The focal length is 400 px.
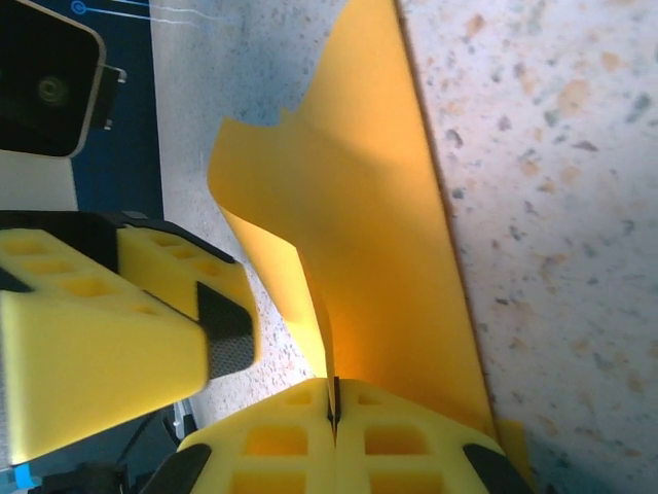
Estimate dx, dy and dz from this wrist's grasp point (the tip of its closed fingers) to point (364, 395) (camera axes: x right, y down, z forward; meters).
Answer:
(0.005, -0.006, -0.012)

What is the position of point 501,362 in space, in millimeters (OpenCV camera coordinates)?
(31, 20, 72)

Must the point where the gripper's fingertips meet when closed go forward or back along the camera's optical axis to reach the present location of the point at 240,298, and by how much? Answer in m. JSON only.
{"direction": "forward", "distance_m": 0.018}

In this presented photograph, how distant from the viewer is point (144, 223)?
0.473ft

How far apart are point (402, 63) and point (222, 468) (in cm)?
8.3

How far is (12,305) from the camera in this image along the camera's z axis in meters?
0.07

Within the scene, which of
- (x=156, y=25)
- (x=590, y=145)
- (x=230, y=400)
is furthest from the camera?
(x=156, y=25)

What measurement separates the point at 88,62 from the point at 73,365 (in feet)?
0.33

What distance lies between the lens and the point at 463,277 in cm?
7.8

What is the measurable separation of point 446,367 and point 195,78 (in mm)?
298

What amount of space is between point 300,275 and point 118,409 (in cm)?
5.2

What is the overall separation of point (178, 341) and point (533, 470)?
0.235 feet

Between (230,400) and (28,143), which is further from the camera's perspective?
(230,400)

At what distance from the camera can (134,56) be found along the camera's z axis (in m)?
0.60

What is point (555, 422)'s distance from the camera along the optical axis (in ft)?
0.21

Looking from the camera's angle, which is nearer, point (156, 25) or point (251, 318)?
point (251, 318)

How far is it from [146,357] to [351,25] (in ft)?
0.30

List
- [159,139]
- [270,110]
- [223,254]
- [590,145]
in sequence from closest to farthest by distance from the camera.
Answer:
[590,145]
[223,254]
[270,110]
[159,139]

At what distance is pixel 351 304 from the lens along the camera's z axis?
0.10m

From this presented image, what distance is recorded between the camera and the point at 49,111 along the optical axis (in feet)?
0.41

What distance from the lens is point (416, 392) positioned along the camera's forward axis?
8.8 centimetres

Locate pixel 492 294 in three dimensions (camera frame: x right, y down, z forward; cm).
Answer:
(2.9, 0.8, 7.2)

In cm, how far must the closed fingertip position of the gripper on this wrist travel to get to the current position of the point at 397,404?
2.2

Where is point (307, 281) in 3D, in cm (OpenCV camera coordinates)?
(-0.6, 0.8, 10.7)

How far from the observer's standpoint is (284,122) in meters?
0.14

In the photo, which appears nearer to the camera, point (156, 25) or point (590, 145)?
point (590, 145)

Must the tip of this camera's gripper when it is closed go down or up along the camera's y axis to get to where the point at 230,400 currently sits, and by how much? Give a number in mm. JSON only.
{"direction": "down", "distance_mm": 71}
